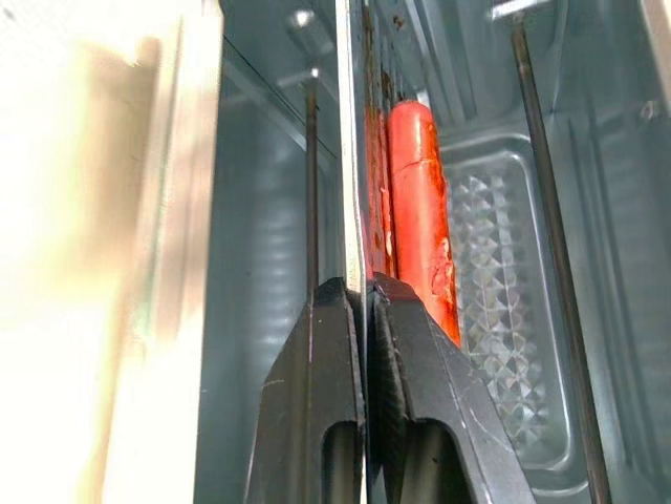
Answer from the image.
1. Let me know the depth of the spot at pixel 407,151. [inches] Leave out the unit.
5.2
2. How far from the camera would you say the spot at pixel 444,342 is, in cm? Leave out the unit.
6.9
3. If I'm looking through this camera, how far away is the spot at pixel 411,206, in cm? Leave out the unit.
12.6
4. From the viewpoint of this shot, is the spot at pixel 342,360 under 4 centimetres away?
no
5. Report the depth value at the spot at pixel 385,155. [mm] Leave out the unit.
131
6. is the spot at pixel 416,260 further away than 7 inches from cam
no
